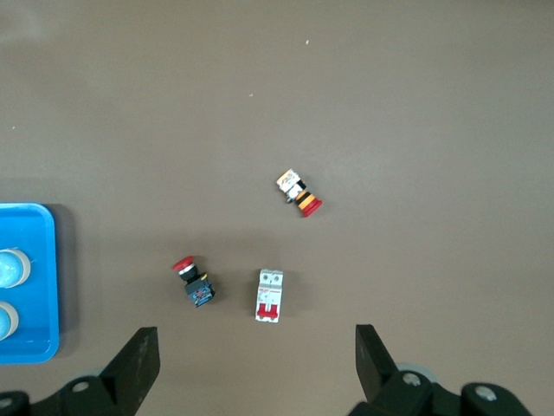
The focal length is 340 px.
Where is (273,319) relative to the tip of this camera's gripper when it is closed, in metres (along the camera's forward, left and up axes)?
(0.358, -0.002, -0.112)

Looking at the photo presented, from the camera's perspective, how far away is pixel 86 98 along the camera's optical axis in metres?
0.557

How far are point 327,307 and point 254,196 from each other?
0.734 feet

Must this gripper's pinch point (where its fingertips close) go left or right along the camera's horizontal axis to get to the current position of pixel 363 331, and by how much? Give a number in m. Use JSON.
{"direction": "right", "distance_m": 0.046}

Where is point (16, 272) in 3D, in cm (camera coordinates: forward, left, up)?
(53.7, 42.6, -10.2)

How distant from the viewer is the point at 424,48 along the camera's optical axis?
1.802 ft

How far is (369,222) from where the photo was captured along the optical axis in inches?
22.07

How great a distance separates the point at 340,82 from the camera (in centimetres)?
55.2

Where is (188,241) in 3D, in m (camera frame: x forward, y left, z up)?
(0.564, 0.153, -0.054)

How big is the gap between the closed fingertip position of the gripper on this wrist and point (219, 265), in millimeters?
412

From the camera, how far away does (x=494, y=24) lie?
547mm

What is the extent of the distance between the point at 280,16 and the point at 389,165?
0.305m

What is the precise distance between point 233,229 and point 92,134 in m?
0.286

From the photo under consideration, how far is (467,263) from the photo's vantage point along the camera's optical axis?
561 mm

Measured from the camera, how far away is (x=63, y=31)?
21.80 inches

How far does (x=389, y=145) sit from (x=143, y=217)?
429 mm

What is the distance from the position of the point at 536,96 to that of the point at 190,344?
712mm

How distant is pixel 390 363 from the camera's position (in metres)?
0.116

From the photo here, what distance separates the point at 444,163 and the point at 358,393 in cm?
41.7

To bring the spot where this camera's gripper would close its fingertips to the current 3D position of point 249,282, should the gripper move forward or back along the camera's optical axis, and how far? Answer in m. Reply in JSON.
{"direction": "forward", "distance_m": 0.401}

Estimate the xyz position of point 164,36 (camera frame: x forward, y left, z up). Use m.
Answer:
(0.552, 0.191, 0.287)

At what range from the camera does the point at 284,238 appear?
56.3 centimetres
